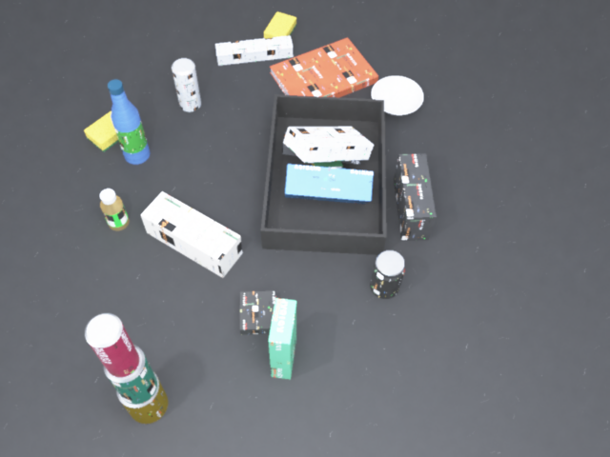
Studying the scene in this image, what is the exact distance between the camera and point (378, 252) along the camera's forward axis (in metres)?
1.433

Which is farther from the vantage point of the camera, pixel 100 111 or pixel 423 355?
pixel 100 111

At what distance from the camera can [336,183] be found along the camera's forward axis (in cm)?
140.9

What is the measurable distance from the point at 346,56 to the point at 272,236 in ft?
1.942

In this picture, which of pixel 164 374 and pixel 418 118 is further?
pixel 418 118

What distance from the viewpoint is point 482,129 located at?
5.349ft

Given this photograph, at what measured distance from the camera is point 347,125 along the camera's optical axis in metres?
1.628

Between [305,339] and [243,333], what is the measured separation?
124mm

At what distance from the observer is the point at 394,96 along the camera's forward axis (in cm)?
167.8

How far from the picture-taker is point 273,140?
1.508 metres

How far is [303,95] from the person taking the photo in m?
1.652

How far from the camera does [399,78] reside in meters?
1.676

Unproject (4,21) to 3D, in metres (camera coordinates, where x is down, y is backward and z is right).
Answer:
(-0.560, -1.806, -0.813)

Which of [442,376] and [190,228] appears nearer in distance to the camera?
[442,376]

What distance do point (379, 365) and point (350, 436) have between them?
0.499ft

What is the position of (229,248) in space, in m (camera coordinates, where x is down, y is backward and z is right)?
(0.042, -1.360, -0.154)

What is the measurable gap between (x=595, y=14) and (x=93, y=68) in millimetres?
1368
